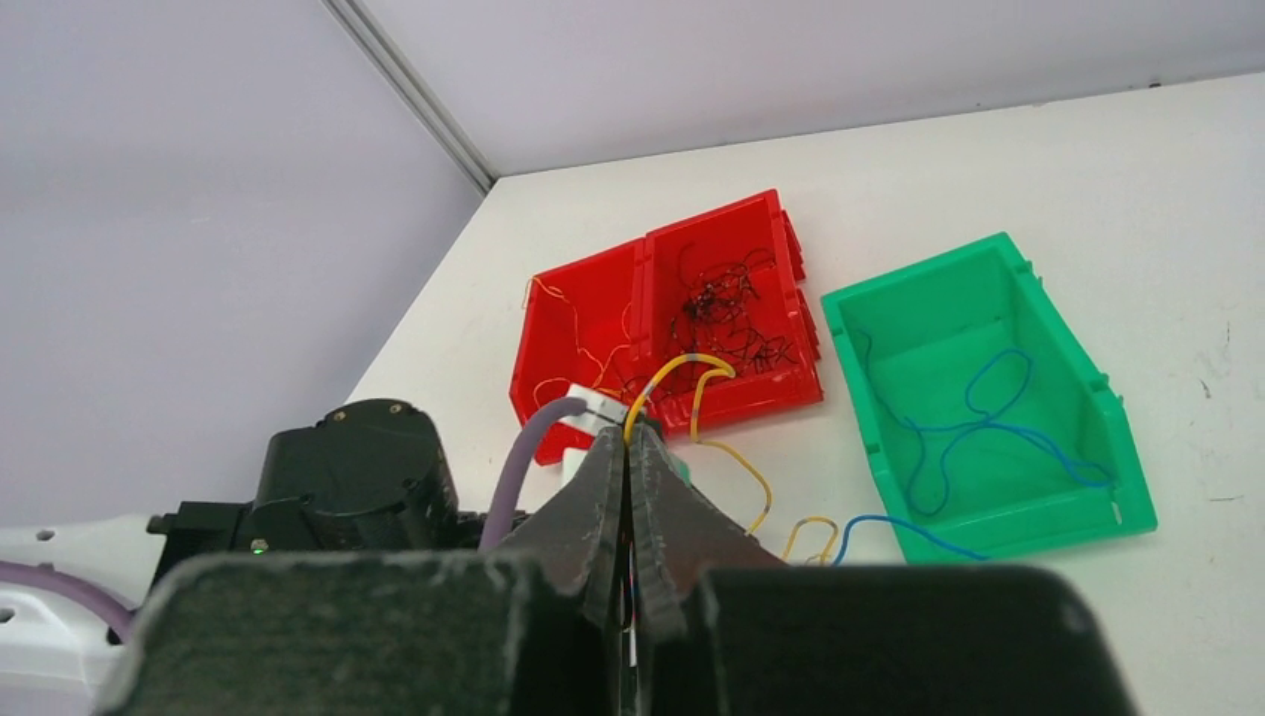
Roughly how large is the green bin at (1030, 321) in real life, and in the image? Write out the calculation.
True span ≈ 18.3 cm
Edge pixels: (942, 254), (1032, 553)
Span in the image = √((1032 − 942)² + (553 − 254)²) = 312 px
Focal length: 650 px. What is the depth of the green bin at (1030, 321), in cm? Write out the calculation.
Distance = focal length × true span / span in the image = 650 × 18.3 / 312 = 38.1 cm
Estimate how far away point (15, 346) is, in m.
0.600
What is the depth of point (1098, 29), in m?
0.502
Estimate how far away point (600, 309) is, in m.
0.622
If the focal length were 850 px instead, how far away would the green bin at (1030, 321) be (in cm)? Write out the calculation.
Distance = focal length × true span / span in the image = 850 × 18.3 / 312 = 49.9 cm
